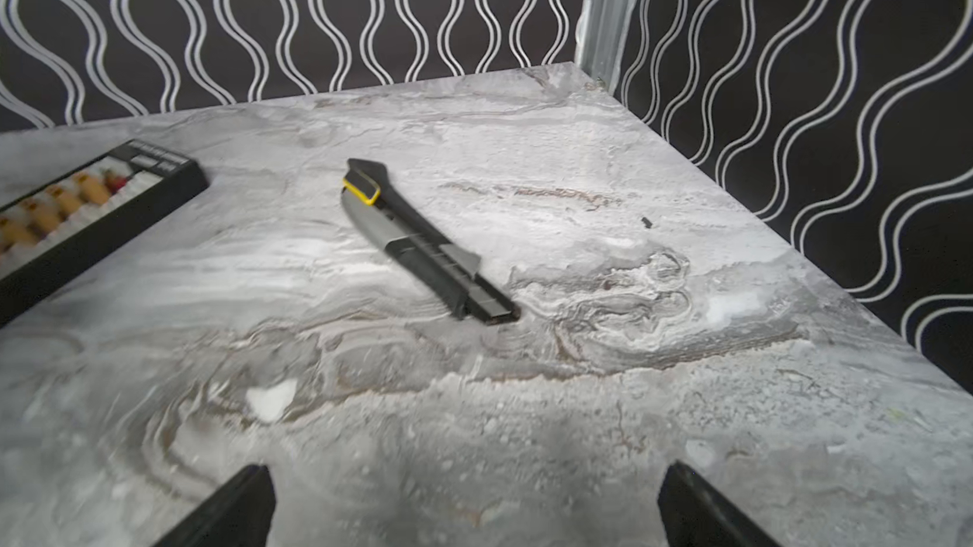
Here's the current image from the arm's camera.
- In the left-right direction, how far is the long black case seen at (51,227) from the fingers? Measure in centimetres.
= left: 24.0
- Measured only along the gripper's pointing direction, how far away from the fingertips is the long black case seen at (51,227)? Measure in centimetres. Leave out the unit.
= 14.3
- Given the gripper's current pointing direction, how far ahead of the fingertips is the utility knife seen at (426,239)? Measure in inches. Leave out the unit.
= 5.4
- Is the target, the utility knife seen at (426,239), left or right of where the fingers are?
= left
